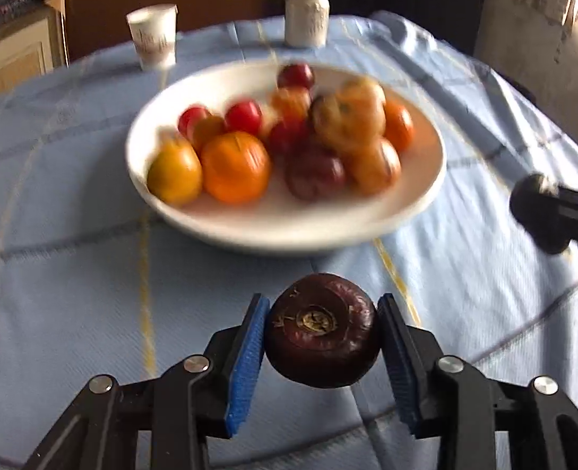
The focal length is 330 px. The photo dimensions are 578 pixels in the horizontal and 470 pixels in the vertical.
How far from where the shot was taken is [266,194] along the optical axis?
229mm

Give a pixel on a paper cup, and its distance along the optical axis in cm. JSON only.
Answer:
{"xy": [152, 34], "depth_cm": 35.0}

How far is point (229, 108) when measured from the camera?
214 millimetres

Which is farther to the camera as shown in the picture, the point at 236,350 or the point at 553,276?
the point at 553,276

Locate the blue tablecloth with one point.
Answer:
(35, 297)

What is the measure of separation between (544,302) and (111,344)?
0.294m

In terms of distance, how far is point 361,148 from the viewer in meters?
0.206

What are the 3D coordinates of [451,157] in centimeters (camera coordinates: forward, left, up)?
(28.2, -15.7, 7.4)

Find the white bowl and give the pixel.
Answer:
(199, 218)

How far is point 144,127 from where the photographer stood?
24.2 cm

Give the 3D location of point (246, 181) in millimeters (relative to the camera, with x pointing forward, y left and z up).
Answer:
(202, 27, 33)

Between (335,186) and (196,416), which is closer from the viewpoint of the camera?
(196,416)

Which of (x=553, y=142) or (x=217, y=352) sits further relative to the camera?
(x=553, y=142)

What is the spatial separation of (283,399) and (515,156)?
30.8cm

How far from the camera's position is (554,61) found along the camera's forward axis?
917 mm

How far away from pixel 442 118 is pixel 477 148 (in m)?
0.060

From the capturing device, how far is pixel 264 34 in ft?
1.535

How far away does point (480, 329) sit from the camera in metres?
0.175

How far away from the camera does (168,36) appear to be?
0.369 meters

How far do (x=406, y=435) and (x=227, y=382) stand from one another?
0.117 metres
